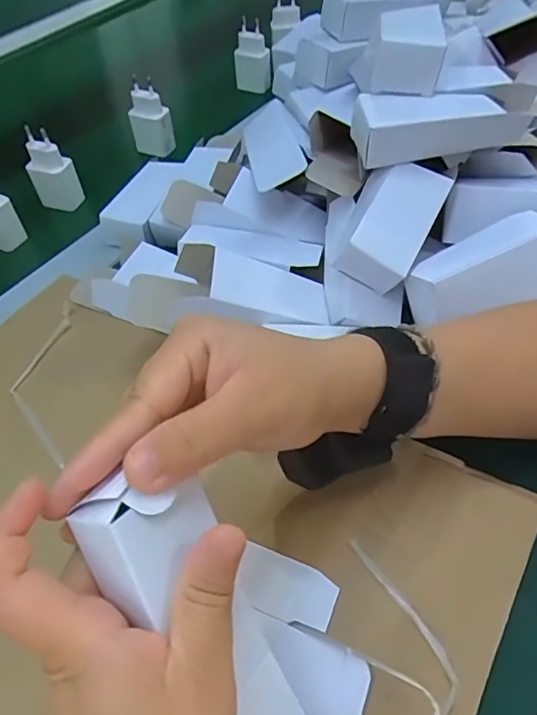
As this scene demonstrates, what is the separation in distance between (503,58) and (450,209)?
0.514ft

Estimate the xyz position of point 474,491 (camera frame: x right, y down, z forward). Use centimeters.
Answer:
(12.0, 7.8, 31.2)

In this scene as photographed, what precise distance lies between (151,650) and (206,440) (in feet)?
0.222

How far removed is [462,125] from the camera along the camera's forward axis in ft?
1.126

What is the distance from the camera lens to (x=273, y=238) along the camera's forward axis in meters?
0.416

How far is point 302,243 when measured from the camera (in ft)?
1.358

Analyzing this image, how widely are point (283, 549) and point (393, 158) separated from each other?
0.266 meters

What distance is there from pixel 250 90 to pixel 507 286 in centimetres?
47.7

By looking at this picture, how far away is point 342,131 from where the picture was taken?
403mm

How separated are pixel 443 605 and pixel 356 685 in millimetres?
62

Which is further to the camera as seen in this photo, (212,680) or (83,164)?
(83,164)

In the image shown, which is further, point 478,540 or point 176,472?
point 478,540

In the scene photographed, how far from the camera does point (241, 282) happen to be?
1.169ft

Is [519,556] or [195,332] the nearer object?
[195,332]

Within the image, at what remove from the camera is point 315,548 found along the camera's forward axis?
0.996 feet

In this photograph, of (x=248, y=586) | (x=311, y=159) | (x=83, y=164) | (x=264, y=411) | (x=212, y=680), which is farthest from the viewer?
(x=83, y=164)

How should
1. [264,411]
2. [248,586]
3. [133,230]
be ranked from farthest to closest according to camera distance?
1. [133,230]
2. [248,586]
3. [264,411]

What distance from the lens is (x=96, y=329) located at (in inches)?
15.99

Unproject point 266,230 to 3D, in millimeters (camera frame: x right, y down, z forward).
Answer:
(-2, -100, 415)

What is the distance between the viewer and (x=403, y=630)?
0.274 metres

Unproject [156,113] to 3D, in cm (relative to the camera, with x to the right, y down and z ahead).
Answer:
(-11.8, -25.8, 55.5)

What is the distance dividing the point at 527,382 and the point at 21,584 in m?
0.264

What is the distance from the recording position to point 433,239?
415 mm
